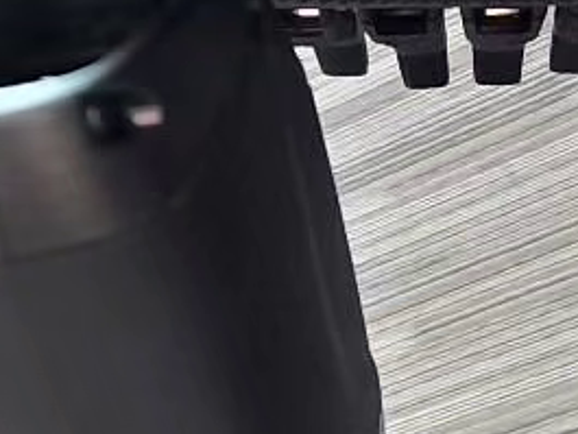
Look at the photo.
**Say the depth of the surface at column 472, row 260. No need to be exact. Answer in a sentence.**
Seen from the camera, the surface at column 472, row 260 lies at a depth of 59 centimetres.

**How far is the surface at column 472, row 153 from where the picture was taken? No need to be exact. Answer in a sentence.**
Along the camera's viewing axis, the surface at column 472, row 153 is 59 centimetres out.

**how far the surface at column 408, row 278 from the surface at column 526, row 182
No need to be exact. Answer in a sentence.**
The surface at column 408, row 278 and the surface at column 526, row 182 are 14 centimetres apart.

